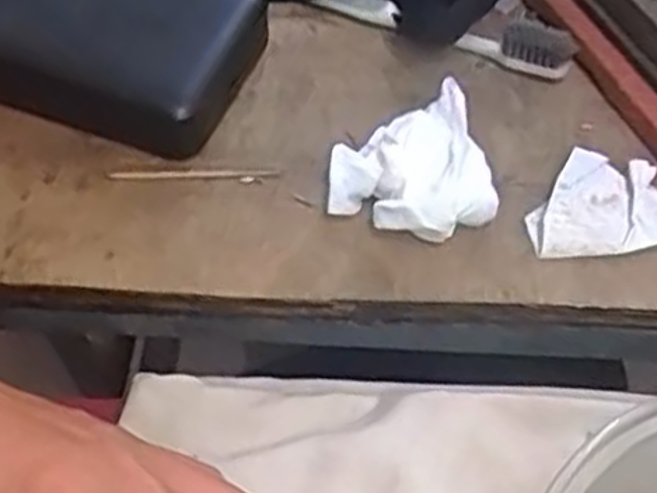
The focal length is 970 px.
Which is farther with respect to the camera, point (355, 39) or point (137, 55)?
point (355, 39)

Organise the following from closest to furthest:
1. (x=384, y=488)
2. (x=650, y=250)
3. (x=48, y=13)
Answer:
(x=384, y=488), (x=650, y=250), (x=48, y=13)

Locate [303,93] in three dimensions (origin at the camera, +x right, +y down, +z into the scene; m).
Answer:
(-0.009, -0.058, 0.368)

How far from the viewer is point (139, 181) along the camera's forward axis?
0.338 meters

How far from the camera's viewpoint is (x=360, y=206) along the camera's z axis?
0.331 meters

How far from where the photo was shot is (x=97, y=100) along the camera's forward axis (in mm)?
344

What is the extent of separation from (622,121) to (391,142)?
9.5cm

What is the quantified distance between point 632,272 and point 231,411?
14.1 cm

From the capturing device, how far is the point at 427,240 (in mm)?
323

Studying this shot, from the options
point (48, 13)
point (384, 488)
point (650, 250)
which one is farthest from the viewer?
point (48, 13)

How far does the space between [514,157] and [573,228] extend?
39mm

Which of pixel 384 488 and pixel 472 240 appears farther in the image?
pixel 472 240

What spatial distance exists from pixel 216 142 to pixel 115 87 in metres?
0.039

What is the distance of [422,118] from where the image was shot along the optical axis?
0.332 m

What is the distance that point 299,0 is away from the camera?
0.400m

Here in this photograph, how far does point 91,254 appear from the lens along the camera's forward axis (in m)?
0.320

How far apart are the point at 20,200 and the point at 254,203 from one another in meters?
0.078

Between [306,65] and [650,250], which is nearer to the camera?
[650,250]

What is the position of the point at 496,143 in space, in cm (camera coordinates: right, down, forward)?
(6.1, -3.8, 35.3)

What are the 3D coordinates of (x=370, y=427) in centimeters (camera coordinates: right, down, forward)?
(1.3, 5.7, 30.4)

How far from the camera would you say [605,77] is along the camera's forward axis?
14.45 inches

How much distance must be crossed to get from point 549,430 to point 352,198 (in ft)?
0.329

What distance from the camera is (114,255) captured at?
32.0cm
